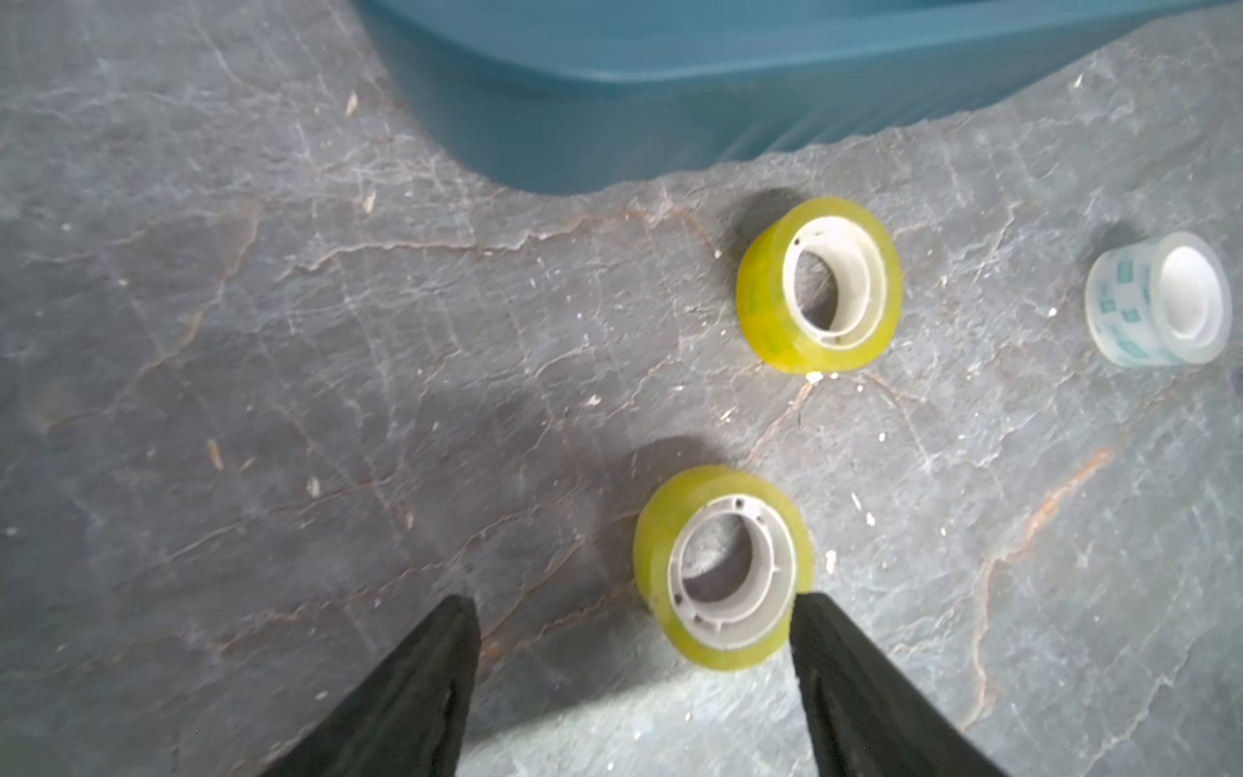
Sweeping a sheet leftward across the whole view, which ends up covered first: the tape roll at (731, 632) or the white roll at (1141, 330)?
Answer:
the white roll
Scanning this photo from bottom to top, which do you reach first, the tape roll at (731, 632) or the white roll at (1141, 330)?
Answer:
the tape roll
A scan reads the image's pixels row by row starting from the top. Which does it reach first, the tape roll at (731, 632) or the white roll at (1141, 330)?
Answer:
the white roll
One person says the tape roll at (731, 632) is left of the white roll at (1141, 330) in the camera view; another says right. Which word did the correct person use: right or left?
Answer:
left
